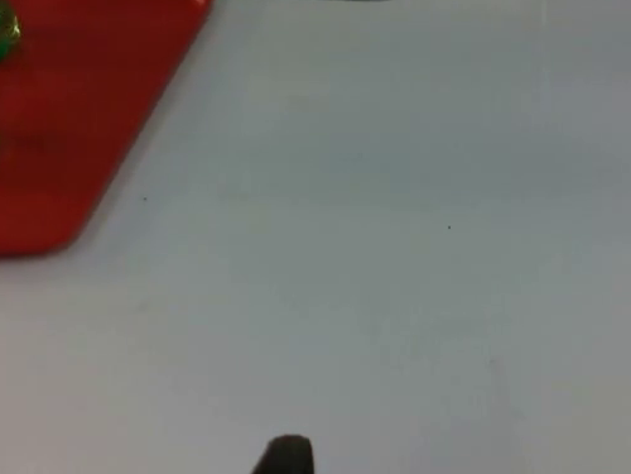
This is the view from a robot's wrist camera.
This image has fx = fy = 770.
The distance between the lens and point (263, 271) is 0.513 meters.
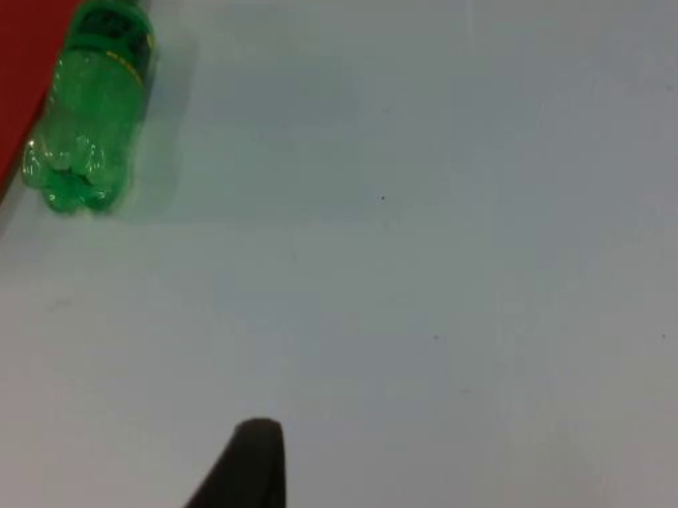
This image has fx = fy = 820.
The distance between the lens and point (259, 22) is 0.665 meters.
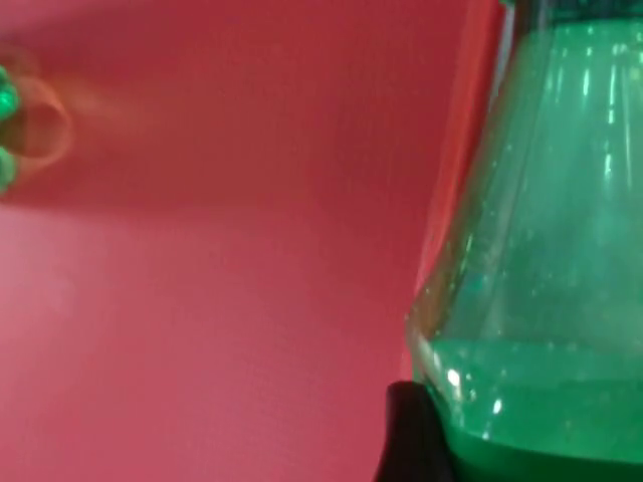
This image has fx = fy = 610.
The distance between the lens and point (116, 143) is 0.200 meters.
